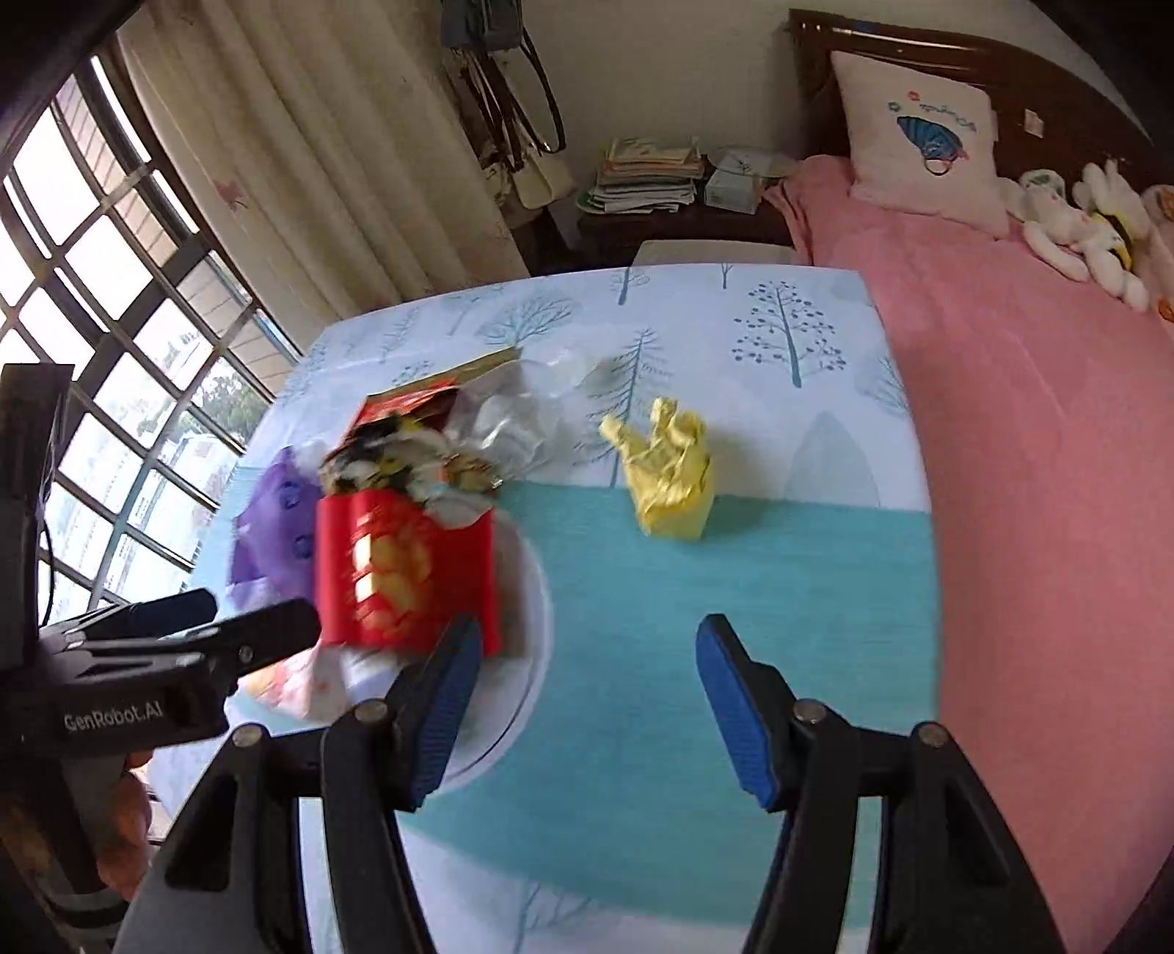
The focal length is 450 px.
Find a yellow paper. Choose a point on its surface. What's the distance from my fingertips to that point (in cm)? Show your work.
Where the fingertips would meet: pixel (592, 628), depth ≈ 12.9 cm
Yellow paper: pixel (666, 468), depth ≈ 21.5 cm
Ahead = object depth - fingertip depth = 21.5 - 12.9 = 8.6 cm
Right of the fingertips ≈ 3.7 cm
Down from the fingertips ≈ -5.4 cm
Total distance = √(ahead² + right² + down²) = √(8.6² + 3.7² + (-5.4)²) = 10.8 cm
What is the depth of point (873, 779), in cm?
6.0
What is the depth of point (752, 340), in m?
0.300
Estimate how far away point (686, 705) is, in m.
0.197
